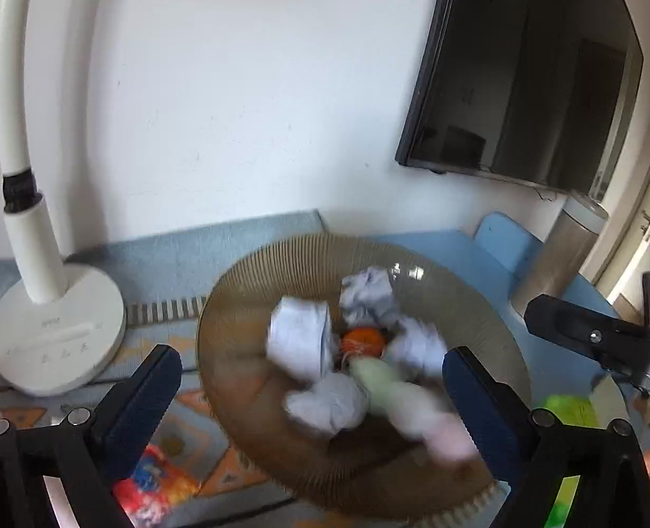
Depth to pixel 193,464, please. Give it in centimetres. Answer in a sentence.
The estimated depth of pixel 193,464 from the camera is 18.4 centimetres.
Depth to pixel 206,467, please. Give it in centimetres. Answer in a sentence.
The estimated depth of pixel 206,467 from the camera is 18.6 centimetres.
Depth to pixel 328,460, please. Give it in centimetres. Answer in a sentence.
The estimated depth of pixel 328,460 from the camera is 20.8 centimetres.
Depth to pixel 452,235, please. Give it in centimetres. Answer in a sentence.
The estimated depth of pixel 452,235 from the camera is 57.6 centimetres.
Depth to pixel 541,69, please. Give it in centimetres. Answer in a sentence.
The estimated depth of pixel 541,69 from the camera is 29.5 centimetres.
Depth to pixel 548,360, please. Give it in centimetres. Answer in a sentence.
The estimated depth of pixel 548,360 from the camera is 35.1 centimetres.
